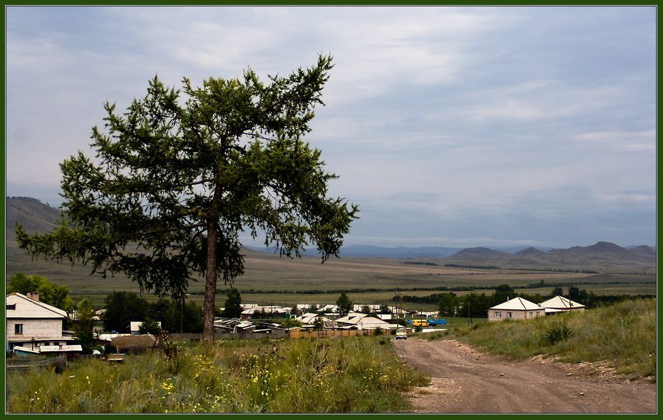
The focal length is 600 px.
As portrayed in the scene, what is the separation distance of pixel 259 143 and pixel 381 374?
821 centimetres

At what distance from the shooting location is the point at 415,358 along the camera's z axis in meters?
24.5

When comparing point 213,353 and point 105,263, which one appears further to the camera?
point 105,263

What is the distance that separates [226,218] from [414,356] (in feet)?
36.4

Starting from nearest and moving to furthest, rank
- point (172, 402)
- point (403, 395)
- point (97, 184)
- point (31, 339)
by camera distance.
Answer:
point (172, 402) → point (403, 395) → point (97, 184) → point (31, 339)

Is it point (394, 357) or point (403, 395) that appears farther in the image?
point (394, 357)

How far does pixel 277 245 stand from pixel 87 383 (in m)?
8.56

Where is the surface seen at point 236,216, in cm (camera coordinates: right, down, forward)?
(-304, 21, 1930)

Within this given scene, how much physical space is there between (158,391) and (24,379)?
9.90 ft

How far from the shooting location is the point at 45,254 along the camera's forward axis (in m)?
18.2

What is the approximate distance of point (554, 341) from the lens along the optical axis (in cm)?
2116

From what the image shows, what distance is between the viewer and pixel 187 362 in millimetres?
13938

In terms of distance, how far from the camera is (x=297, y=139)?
18.7 m

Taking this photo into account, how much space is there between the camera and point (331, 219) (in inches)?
776

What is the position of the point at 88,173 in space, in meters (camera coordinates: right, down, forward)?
(-7.71, -1.15, 19.09)

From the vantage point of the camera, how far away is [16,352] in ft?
170

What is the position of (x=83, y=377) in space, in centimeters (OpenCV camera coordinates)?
(-504, 340, 1223)

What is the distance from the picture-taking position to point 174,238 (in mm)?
20375

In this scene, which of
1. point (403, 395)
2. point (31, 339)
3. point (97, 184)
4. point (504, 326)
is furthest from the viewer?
point (31, 339)

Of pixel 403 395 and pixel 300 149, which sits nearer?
pixel 403 395

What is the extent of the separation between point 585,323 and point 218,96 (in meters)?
15.5

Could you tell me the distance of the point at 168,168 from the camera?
778 inches

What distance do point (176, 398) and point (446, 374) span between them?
883 cm
